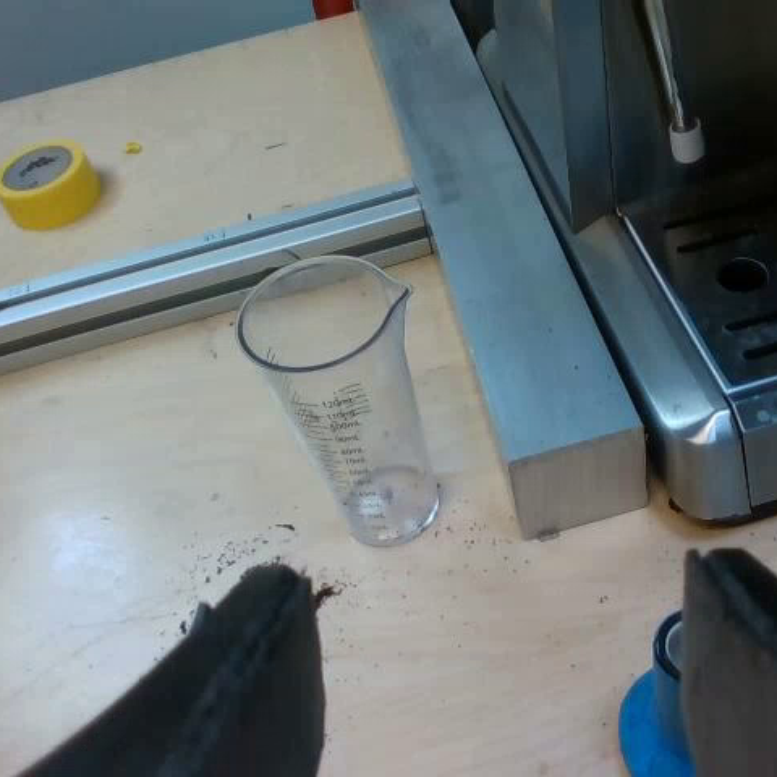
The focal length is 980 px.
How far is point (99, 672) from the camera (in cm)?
38.1
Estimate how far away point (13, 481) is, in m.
0.45
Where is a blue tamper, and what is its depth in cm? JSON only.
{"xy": [658, 713], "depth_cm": 29.6}
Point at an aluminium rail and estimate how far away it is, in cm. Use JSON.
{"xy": [174, 274], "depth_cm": 48.9}
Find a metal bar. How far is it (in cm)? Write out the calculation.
Pixel: (504, 274)
Endpoints: (444, 271), (555, 237)
Apparent size = sqrt((555 - 444)^2 + (271 - 237)^2) = 116 px
Physical size ≈ 5.0 cm
Distance = focal length * physical size / apparent size = 980 * 5.0 / 116 = 42.2 cm
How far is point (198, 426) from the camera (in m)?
0.46
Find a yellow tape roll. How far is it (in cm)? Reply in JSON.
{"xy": [49, 182], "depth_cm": 57.3}
